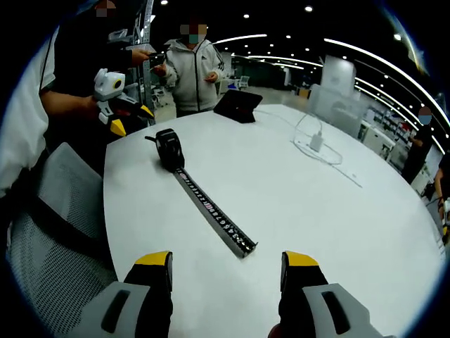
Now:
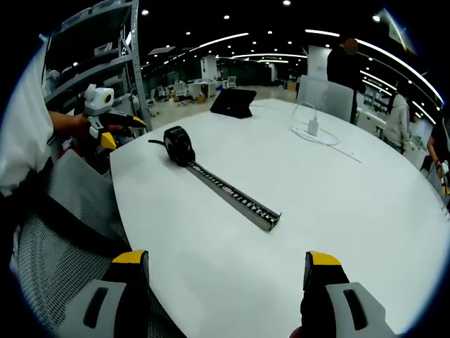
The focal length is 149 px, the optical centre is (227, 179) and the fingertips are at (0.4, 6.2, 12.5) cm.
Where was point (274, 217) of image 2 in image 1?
[249, 245]
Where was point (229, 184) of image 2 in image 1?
[211, 200]
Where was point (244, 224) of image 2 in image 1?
[218, 246]
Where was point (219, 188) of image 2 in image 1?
[201, 202]
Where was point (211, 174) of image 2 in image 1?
[196, 185]
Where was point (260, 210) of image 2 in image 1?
[237, 235]
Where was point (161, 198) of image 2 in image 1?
[144, 204]
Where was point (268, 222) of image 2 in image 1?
[242, 250]
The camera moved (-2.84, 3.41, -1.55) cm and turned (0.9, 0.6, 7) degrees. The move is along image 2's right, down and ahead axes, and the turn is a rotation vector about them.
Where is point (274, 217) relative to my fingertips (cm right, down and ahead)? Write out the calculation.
Same point in image 1: (249, 245)
Lens distortion: too large to triangulate
Depth: about 20.8 cm
Right of the camera: about 6.9 cm
Down from the camera: about 5.6 cm
From the fingertips = (right, down, depth) - fingertips = (6.9, 5.6, 20.8) - (0.4, 6.2, 12.5) = (6.5, -0.6, 8.3) cm
Between the fingers? no
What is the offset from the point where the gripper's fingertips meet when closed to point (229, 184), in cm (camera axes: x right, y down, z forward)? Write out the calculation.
Same point in image 1: (211, 200)
Lens distortion: small
Corrected for the turn = (211, 200) rotated by (-0.9, -0.6, -7) degrees = (212, 204)
Parallax in y = 204 - 184 = 20 px
Pixels from centre = 204 - 179 = 25 px
Depth = (focal length * move down - pixels from centre * move ahead) / parallax = (149 * 3.41 - 25 * (-1.55)) / 20 = (508.09 - (-38.75)) / 20 = 546.84 / 20 = 27.3 cm
Right of the camera = (x - centre x) * depth / focal length = (229 - 227) * 27.3 / 149 = 0.4 cm
Down from the camera = (y - centre y) * depth / focal length = (184 - 179) * 27.3 / 149 = 0.9 cm
From the fingertips = (right, down, depth) - fingertips = (0.4, 0.9, 27.3) - (0.4, 6.2, 12.5) = (0.0, -5.3, 14.8) cm
Between the fingers? no
